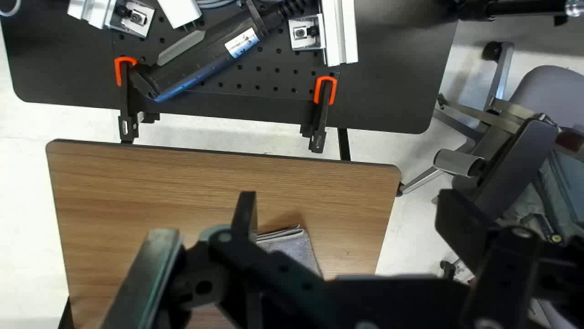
> What's the distance from my viewpoint to the black perforated bench @ x=273, y=108 (inches)? Round it.
22
> Range to point x=299, y=193 (inches)? Round it.
25
> For this image, determine the depth of point x=168, y=217. (Unit: inches) Round it.
25
> Of point x=481, y=28 and point x=370, y=79, which lies nearer to the camera?
point x=370, y=79
> Which is the closer of the two, point x=510, y=205 or point x=255, y=222?
point x=255, y=222
> How far is point x=467, y=43 from where the picture was taken (inches)? Round it.
45
> What's the spatial distance between the black perforated bench @ x=273, y=108 and point x=467, y=43 (inches)? Round it.
35
